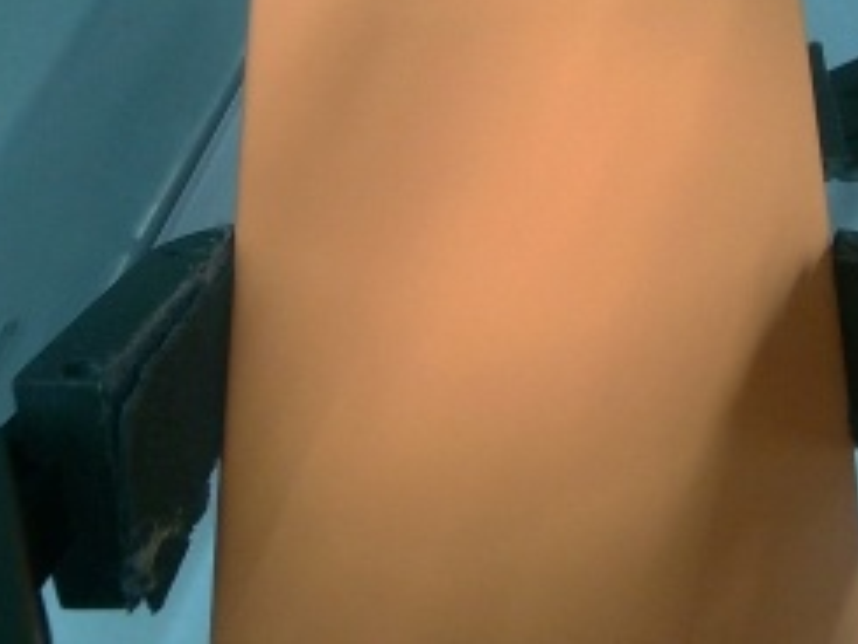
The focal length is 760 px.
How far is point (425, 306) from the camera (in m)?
0.094
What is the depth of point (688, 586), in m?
0.089
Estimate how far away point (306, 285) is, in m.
0.094
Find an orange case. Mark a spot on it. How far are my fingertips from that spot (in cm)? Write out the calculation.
Where the fingertips would meet: at (534, 274), depth ≈ 11.4 cm
Orange case: at (537, 460), depth ≈ 9.1 cm
Forward = object depth - fingertip depth = 9.1 - 11.4 = -2.3 cm
Right of the fingertips ≈ -0.1 cm
Down from the fingertips ≈ 2.1 cm
Straight-line distance = √(forward² + right² + down²) = √((-2.3)² + (-0.1)² + 2.1²) = 3.1 cm
